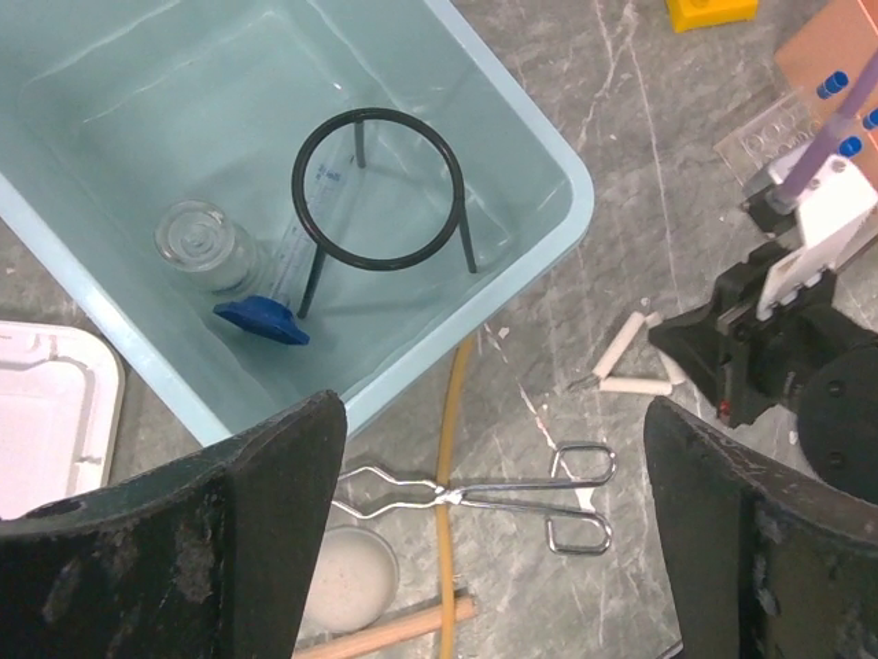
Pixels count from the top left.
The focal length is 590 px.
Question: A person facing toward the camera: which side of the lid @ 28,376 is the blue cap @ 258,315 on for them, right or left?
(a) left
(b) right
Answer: a

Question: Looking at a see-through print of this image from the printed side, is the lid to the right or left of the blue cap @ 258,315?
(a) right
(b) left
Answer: b

